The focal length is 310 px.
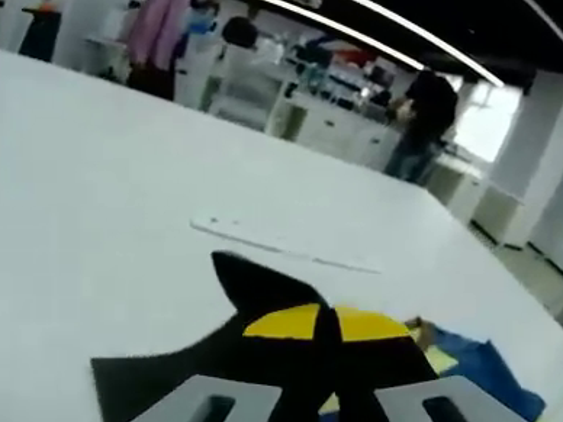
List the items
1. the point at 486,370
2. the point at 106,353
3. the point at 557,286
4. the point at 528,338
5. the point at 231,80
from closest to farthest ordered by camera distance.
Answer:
the point at 106,353, the point at 486,370, the point at 528,338, the point at 231,80, the point at 557,286

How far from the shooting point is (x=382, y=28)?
4.91 metres

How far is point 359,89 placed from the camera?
5.40m

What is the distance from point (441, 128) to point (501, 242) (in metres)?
2.39

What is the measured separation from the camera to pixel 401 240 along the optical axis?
590mm

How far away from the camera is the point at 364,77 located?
5291 mm

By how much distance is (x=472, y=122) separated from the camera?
487.6 cm

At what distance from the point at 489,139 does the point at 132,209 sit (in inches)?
223.27

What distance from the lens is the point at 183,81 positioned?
2060 millimetres

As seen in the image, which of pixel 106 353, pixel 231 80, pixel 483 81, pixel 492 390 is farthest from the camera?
pixel 483 81

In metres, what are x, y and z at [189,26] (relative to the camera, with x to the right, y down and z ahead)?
(-0.787, -1.420, 2.061)

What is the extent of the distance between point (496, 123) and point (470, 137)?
62.1 cm

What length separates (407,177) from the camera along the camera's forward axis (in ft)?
7.48

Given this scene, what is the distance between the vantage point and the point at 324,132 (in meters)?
2.29

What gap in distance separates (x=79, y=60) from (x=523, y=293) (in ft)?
9.99

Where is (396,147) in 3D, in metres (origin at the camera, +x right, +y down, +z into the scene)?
(0.922, -0.506, 2.314)

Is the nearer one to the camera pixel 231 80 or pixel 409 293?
pixel 409 293

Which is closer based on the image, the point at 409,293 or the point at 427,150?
the point at 409,293

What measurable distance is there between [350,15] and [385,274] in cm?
592.1

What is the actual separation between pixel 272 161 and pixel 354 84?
5365mm

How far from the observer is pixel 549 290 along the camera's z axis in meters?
2.52

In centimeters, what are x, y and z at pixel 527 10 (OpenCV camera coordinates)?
(258.7, -210.6, 196.8)

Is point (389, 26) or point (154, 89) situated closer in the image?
point (154, 89)
